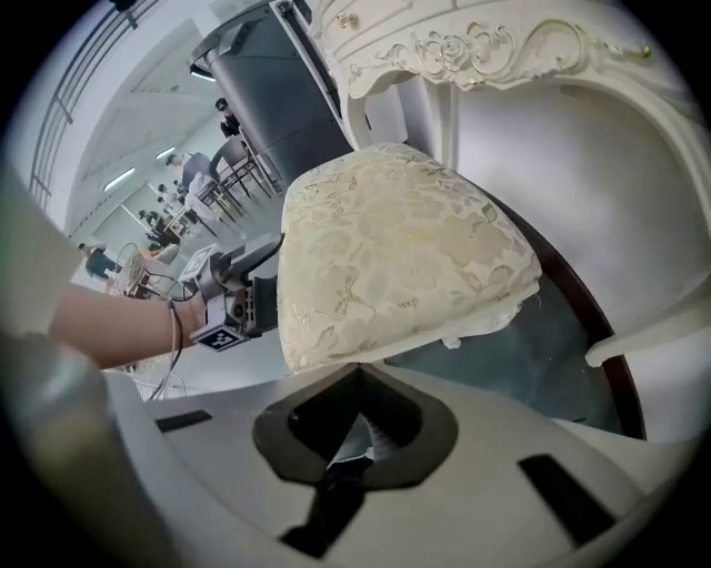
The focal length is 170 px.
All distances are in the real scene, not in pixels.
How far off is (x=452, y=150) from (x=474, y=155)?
0.113 m

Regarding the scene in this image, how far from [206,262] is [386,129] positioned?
2.786 ft

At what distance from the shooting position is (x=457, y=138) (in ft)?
1.726

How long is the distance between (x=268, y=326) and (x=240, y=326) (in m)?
0.043

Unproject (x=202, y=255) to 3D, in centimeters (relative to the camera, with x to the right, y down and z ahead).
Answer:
(-24.6, -4.2, 20.8)

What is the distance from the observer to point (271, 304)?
0.826ft

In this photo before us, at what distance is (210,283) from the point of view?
0.594 feet

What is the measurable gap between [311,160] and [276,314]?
67.2cm

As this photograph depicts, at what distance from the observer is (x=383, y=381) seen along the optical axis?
7.8 cm

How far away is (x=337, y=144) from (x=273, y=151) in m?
0.264

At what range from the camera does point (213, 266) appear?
0.191 metres

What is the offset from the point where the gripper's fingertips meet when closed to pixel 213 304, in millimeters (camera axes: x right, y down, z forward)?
(-188, -23, 78)

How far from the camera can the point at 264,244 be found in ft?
0.652

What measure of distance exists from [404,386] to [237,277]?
0.243 m

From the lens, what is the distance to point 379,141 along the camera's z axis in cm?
62.8

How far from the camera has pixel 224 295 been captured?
0.635 feet

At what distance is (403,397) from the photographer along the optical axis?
6.7 cm

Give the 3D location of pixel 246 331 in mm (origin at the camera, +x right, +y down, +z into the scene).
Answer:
(-172, 74, 223)

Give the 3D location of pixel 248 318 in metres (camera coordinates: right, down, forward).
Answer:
(-0.171, 0.057, 0.230)
